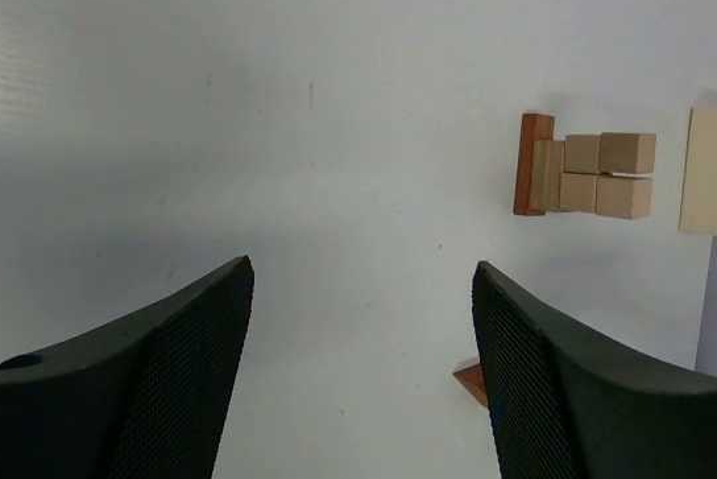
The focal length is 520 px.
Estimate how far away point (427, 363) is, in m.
0.412
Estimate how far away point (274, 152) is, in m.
0.306
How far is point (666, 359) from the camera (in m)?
0.723
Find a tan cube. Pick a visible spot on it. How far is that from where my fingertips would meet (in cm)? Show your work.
Where the fingertips would meet: at (358, 269), depth ~ 14.9 cm
Tan cube: at (622, 194), depth ~ 38.3 cm
Ahead = object depth - fingertip depth = 38.3 - 14.9 = 23.4 cm
Right of the fingertips ~ 18.8 cm
Down from the fingertips ~ -2.7 cm
Straight-line distance = sqrt(ahead**2 + right**2 + down**2) = sqrt(23.4**2 + 18.8**2 + (-2.7)**2) = 30.1 cm
